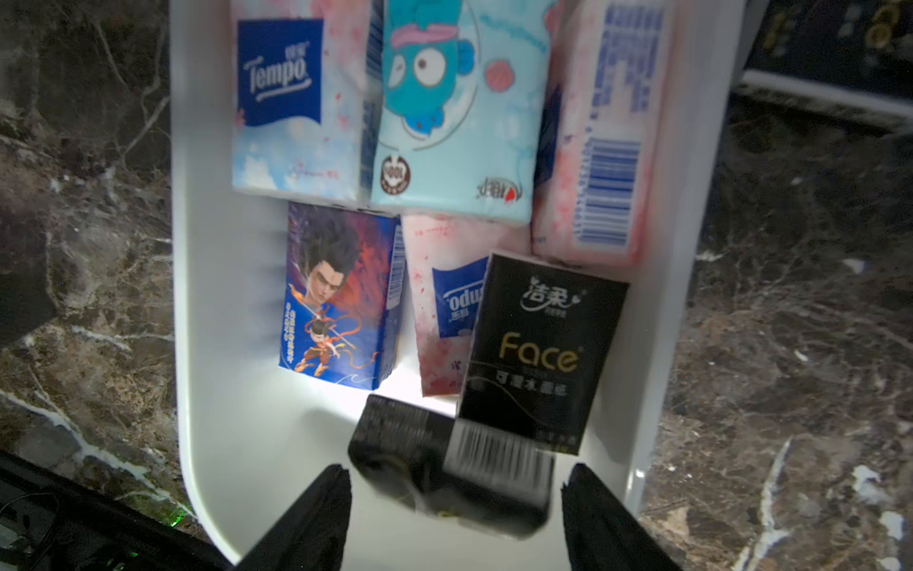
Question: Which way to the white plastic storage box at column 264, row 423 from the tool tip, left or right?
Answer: left

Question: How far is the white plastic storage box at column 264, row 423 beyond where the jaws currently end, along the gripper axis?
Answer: about 4.2 centimeters

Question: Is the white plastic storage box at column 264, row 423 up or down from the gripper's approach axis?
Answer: down

